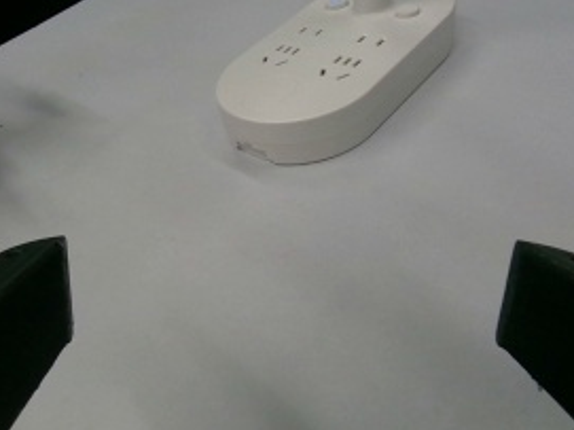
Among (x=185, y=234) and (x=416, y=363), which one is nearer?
(x=416, y=363)

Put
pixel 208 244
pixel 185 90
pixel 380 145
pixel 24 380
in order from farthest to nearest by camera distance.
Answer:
pixel 185 90 → pixel 380 145 → pixel 208 244 → pixel 24 380

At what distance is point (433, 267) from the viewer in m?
0.200

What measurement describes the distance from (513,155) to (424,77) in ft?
0.266

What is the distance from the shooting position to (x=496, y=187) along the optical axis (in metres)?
0.224

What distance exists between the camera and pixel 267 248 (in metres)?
0.223

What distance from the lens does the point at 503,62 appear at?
0.958 feet

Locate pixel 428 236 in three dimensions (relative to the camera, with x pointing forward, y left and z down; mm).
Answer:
(212, -62, 9)

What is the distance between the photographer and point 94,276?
0.231m

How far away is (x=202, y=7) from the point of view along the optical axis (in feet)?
1.464

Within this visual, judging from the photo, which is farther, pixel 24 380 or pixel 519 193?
pixel 519 193

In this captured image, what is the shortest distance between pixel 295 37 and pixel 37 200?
0.199 m

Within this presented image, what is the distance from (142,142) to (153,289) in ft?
0.415

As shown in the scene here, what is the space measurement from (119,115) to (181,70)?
0.065m

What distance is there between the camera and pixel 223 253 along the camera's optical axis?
0.745ft

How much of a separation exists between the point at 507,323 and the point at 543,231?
4.93 inches

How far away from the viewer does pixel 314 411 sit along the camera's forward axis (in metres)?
0.168

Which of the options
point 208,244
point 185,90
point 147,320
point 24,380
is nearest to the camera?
point 24,380

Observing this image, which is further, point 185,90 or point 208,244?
point 185,90

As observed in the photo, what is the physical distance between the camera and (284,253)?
0.220 meters

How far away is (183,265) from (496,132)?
17.5cm

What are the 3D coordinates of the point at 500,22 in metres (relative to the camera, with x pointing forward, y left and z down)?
(0.324, -0.141, -0.129)

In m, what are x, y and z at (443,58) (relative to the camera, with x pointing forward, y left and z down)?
(0.301, -0.097, -0.098)
